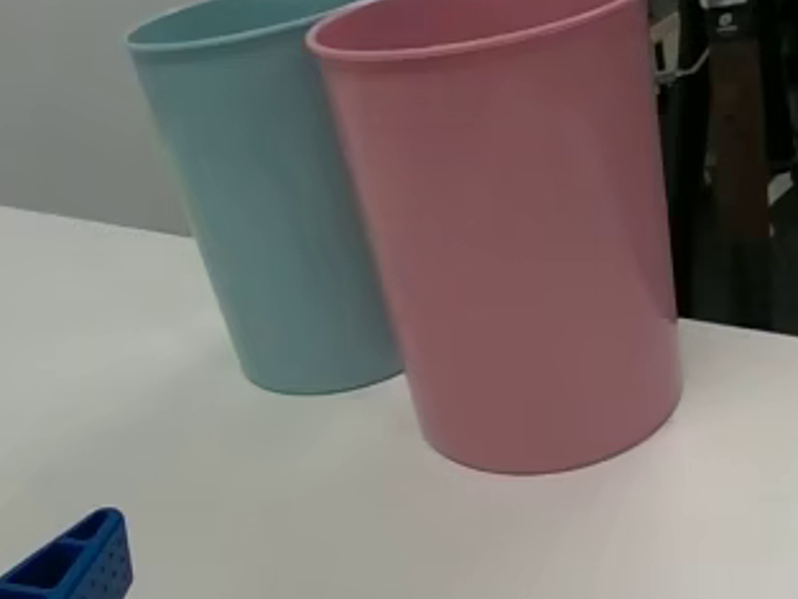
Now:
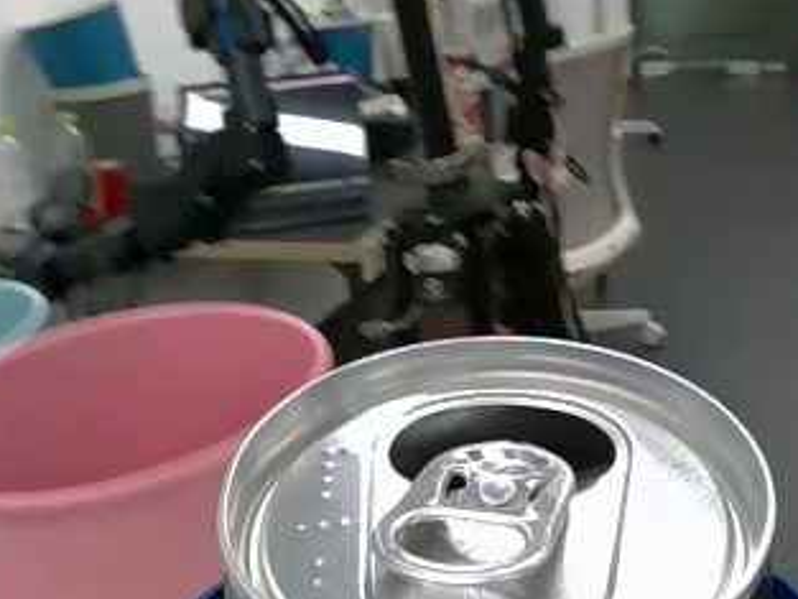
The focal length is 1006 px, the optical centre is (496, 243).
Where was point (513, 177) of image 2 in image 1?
out of view
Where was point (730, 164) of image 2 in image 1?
out of view
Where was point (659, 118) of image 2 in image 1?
out of view
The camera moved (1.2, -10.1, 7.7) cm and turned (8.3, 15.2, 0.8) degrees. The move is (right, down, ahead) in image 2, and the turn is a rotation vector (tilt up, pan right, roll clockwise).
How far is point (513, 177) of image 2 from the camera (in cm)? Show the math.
Match in image 1: out of view, so can't triangulate
Depth by eye ≈ 91.5 cm
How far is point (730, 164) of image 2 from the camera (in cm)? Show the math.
Match in image 1: out of view, so can't triangulate
Depth by eye ≈ 471.4 cm
